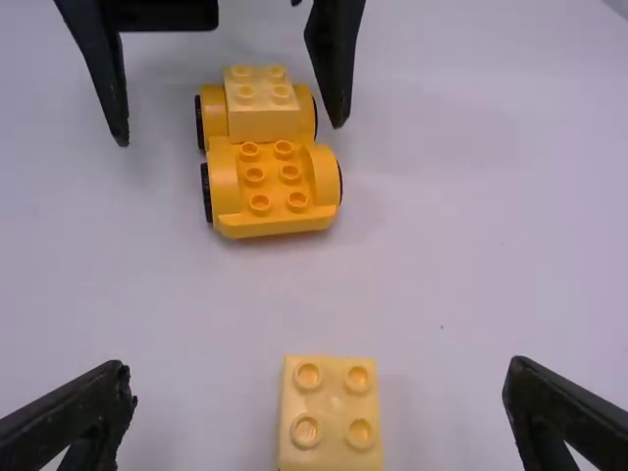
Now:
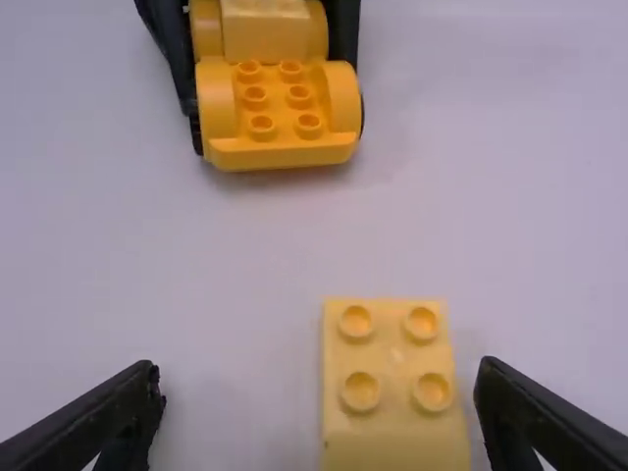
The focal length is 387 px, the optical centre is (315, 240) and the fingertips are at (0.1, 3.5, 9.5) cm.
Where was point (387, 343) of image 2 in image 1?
[330, 394]
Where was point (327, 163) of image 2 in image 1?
[311, 229]
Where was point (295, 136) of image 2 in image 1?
[286, 211]
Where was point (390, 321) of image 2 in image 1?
[333, 376]
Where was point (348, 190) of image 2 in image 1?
[329, 251]
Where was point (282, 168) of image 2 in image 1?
[273, 234]
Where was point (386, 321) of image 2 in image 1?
[330, 376]
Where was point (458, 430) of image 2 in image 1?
[378, 462]
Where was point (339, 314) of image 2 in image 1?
[295, 369]
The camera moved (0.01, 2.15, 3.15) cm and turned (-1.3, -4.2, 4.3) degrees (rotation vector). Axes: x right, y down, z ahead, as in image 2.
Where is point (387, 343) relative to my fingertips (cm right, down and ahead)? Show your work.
Same point in image 1: (330, 394)
Lens distortion: small
With the camera's turn undone = (330, 394) rotated by (1.3, 4.2, -4.3) degrees = (369, 382)
Parallax in y = 382 - 343 = 39 px
Pixels from centre = 382 - 240 = 142 px
Depth = (focal length * move down - pixels from centre * move ahead) / parallax = (387 * 2.15 - 142 * 3.15) / 39 = (832.05 - 447.3) / 39 = 384.75 / 39 = 9.9 cm
Right of the camera = (x - centre x) * depth / focal length = (387 - 315) * 9.9 / 387 = 1.8 cm
Down from the camera = (y - centre y) * depth / focal length = (343 - 240) * 9.9 / 387 = 2.6 cm
From the fingertips = (right, down, depth) - fingertips = (1.8, 2.6, 9.9) - (0.1, 3.5, 9.5) = (1.7, -0.9, 0.4) cm
Between the fingers? maybe
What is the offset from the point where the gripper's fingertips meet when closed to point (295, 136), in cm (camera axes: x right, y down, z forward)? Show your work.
Same point in image 1: (286, 211)
Lens distortion: small
With the camera's turn undone = (286, 211) rotated by (1.3, 4.2, -4.3) degrees = (312, 203)
Parallax in y = 203 - 136 = 67 px
Pixels from centre = 203 - 240 = -37 px
Depth = (focal length * move down - pixels from centre * move ahead) / parallax = (387 * 2.15 - (-37) * 3.15) / 67 = (832.05 - (-116.55)) / 67 = 948.6 / 67 = 14.2 cm
Right of the camera = (x - centre x) * depth / focal length = (295 - 315) * 14.2 / 387 = -0.7 cm
Down from the camera = (y - centre y) * depth / focal length = (136 - 240) * 14.2 / 387 = -3.8 cm
From the fingertips = (right, down, depth) - fingertips = (-0.7, -3.8, 14.2) - (0.1, 3.5, 9.5) = (-0.8, -7.3, 4.7) cm
Between the fingers? no
